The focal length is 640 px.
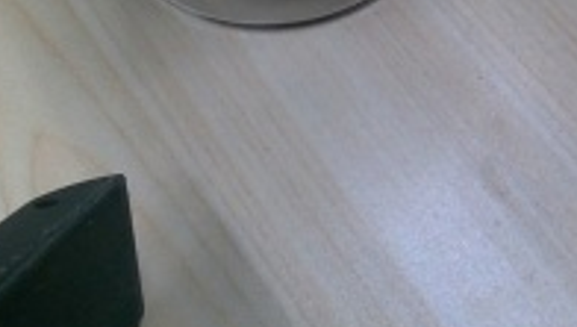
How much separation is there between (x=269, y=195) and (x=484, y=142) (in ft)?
0.122

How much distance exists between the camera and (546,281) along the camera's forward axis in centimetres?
9.4

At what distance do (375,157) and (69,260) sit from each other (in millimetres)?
52

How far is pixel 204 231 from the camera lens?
0.347 ft

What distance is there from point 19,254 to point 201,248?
0.038 m

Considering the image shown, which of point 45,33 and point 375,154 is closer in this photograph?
point 375,154

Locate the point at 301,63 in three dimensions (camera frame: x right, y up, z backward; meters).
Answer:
(0.003, 0.018, -0.118)

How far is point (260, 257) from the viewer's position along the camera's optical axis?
102mm

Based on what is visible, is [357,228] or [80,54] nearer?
[357,228]

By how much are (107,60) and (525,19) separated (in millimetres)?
78

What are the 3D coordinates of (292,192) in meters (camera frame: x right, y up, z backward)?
(0.001, -0.005, -0.106)

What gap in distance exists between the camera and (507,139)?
10.5 centimetres

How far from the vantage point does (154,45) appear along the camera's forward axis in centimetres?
12.4

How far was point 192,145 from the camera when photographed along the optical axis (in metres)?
0.113

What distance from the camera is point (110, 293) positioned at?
3.23 inches

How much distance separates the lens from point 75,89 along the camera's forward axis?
122mm

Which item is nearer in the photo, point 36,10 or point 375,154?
point 375,154

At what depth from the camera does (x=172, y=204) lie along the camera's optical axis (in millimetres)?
109

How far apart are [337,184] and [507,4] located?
0.161 feet

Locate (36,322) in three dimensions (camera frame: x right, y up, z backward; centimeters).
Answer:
(-2.5, -1.6, -7.0)
